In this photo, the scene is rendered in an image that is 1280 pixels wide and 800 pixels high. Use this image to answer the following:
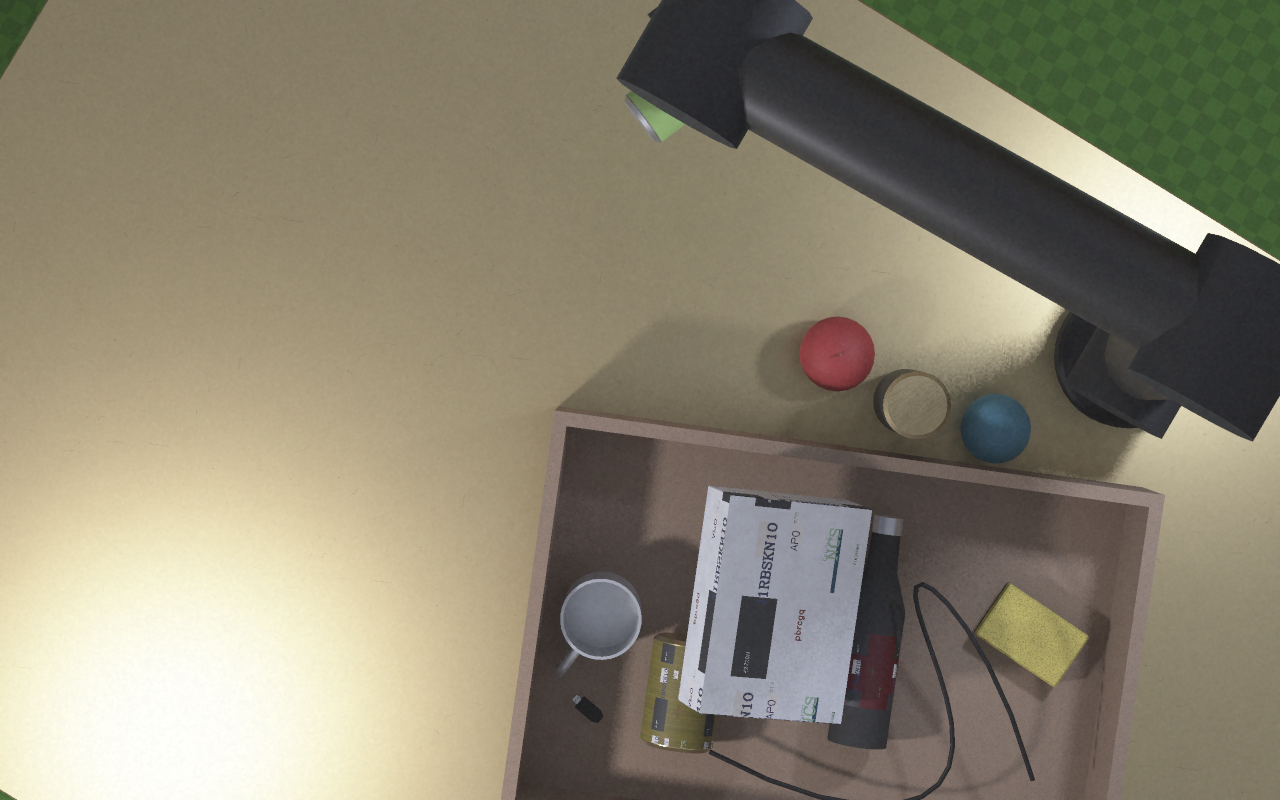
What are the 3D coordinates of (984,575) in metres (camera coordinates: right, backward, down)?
(0.351, -2.763, 0.179)

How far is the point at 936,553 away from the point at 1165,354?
0.770m

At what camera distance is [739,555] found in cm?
257.7

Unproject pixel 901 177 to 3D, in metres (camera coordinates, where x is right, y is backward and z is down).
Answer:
(0.199, -2.071, -0.170)

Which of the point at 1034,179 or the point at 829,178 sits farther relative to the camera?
the point at 829,178

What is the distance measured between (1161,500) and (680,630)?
1.644ft

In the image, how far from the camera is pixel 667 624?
2.765 metres

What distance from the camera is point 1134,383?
2.448 metres

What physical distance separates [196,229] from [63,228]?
0.135 metres

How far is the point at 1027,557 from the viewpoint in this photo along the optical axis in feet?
9.062

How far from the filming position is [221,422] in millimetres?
2761

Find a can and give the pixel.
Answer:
(912, 403)

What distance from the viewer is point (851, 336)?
8.837 feet

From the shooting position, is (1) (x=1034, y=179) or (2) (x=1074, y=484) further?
(2) (x=1074, y=484)

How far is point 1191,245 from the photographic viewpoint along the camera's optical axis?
2.754 meters

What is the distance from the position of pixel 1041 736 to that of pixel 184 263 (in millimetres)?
996

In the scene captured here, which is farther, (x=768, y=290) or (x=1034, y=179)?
(x=768, y=290)

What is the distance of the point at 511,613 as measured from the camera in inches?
108.95
